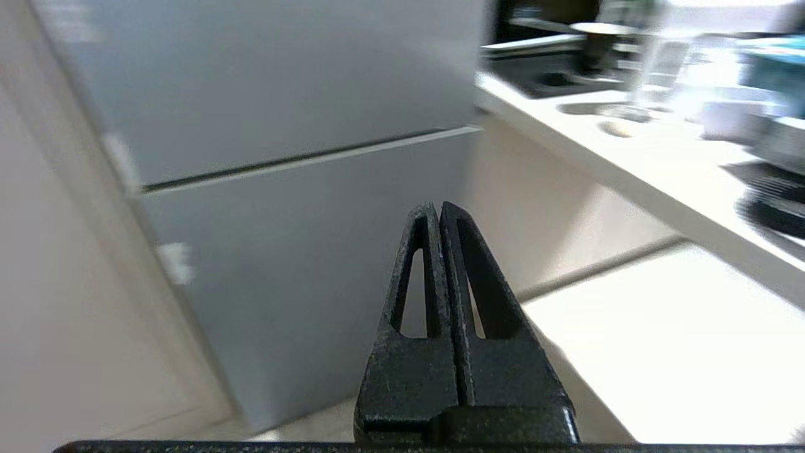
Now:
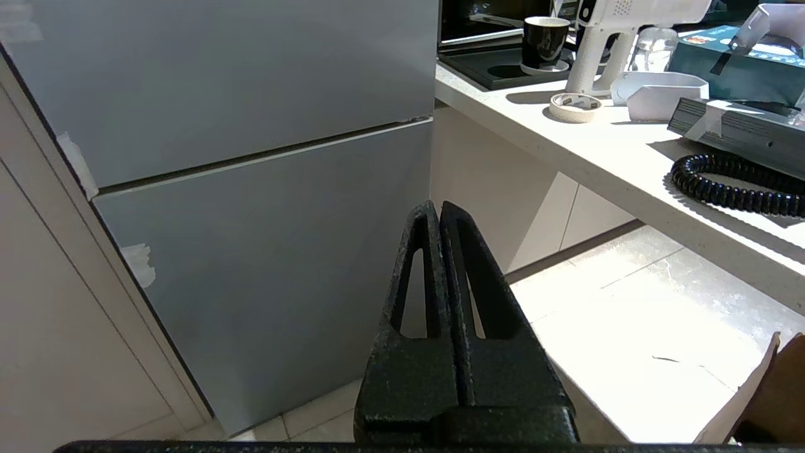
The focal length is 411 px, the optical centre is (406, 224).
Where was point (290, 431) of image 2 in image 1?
[315, 433]
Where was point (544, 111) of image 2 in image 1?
[592, 122]
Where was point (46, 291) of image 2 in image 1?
[88, 284]
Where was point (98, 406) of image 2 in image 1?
[131, 395]
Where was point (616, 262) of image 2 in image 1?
[654, 275]
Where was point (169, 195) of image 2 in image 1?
[208, 196]
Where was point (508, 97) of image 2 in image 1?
[554, 106]
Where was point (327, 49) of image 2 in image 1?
[370, 54]
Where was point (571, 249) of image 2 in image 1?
[608, 261]
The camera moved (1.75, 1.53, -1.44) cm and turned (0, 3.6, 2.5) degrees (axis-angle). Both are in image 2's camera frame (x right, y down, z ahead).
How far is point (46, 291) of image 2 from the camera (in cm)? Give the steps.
In image 1: (88, 284)
Lens distortion: small
Corrected for the turn = (88, 284) rotated by (0, -3.6, -2.5) degrees = (48, 302)
Shift in y = 302 − 291 = 11 px
Pixels from centre = 302 − 224 = 78 px
Depth = (focal length × move down − pixels from centre × move ahead) ÷ shift = (411 × 1.53 − 78 × (-1.44)) ÷ 11 = (628.83 − (-112.32)) ÷ 11 = 741.15 ÷ 11 = 67.4 cm
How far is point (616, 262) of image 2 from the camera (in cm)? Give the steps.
In image 1: (654, 275)
Lens distortion: small
Corrected for the turn = (654, 275) rotated by (0, -3.6, -2.5) degrees = (622, 263)
Shift in x = 622 − 616 = 6 px, too small to triangulate
Depth ≈ 151.4 cm
